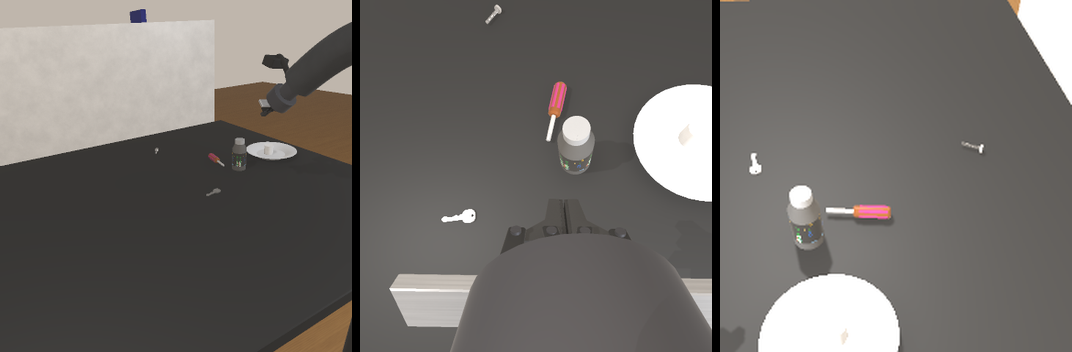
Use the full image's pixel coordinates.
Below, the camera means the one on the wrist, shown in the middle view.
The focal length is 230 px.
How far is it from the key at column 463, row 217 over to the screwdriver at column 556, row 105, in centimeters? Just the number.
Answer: 21.7
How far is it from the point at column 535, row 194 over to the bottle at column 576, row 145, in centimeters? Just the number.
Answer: 11.1
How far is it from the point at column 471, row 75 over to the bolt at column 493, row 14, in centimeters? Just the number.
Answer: 13.3
